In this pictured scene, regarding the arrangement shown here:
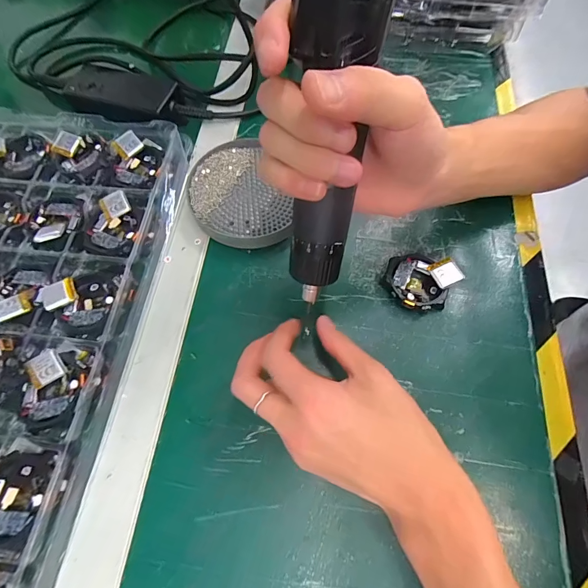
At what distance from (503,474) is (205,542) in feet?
0.679

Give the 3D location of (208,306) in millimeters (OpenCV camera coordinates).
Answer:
(-72, 10, 294)

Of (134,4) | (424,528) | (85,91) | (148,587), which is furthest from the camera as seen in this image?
(134,4)

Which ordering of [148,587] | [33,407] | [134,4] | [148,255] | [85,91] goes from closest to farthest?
1. [148,587]
2. [33,407]
3. [148,255]
4. [85,91]
5. [134,4]

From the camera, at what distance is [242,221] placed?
0.318 metres

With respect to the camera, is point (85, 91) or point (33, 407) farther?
point (85, 91)

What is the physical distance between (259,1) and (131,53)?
19.6cm

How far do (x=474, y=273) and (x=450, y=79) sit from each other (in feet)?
0.829

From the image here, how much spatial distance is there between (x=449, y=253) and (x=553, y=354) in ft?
0.368

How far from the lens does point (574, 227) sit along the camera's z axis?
1203 millimetres

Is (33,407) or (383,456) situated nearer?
(383,456)

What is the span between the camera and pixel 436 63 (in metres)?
0.417

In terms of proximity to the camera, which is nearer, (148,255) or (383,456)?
(383,456)

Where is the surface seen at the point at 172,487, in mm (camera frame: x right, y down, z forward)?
(-84, 134, 241)

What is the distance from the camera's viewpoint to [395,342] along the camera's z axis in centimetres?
27.9

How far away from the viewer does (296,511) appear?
23.4 centimetres

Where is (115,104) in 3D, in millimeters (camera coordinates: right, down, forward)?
(-187, -199, 364)

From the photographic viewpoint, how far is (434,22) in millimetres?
400

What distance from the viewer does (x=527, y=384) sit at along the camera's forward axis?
26.7cm

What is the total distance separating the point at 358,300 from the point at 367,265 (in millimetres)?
35

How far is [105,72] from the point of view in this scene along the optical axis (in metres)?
0.385

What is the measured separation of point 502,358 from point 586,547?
4.94 inches

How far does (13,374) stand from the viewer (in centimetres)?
24.5
